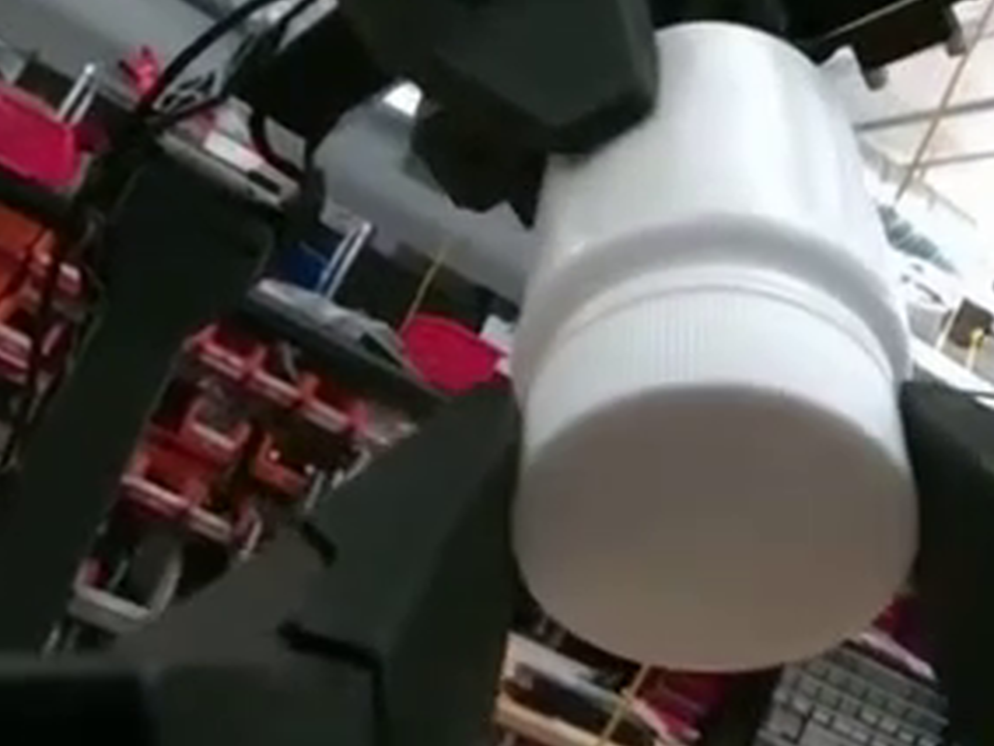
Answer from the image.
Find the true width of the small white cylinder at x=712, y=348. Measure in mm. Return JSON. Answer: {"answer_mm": 37}
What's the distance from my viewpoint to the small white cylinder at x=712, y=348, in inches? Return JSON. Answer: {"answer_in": 3.6}
